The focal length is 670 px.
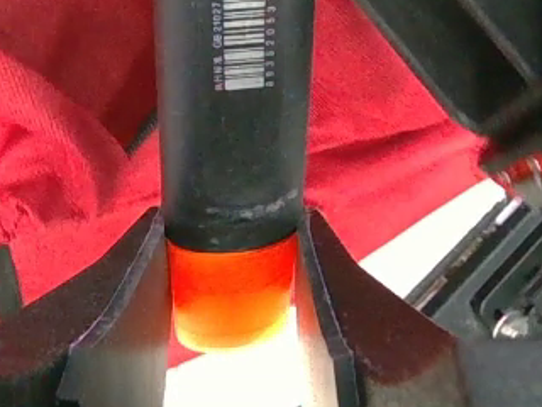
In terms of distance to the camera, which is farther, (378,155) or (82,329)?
(378,155)

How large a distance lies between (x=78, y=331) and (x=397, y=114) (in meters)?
0.19

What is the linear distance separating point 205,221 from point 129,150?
0.303ft

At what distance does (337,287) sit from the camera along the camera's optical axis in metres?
0.10

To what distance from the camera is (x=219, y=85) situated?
0.11 meters

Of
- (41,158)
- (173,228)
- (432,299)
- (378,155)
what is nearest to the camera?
(173,228)

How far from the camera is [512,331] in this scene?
1.370 feet

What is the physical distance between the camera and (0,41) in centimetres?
19.3

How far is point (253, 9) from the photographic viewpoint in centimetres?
10.4

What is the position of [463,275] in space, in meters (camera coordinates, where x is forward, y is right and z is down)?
(0.392, 0.111, 0.041)

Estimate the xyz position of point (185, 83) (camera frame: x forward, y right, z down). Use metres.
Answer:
(0.111, -0.014, -0.020)

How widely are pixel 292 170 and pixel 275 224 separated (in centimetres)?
1.1

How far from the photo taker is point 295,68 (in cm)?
11.2

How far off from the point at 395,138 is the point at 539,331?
229 mm

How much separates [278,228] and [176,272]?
22mm

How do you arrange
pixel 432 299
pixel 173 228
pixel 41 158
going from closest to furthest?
pixel 173 228 → pixel 41 158 → pixel 432 299

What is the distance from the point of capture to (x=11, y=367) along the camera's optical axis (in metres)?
0.07

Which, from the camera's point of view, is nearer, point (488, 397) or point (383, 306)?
point (488, 397)

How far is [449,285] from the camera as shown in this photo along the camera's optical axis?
1.284 feet

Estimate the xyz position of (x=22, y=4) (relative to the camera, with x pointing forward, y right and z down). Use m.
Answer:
(0.189, -0.073, -0.058)

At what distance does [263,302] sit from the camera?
0.14 m

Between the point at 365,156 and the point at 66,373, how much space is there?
0.21 meters

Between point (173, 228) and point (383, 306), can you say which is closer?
point (383, 306)
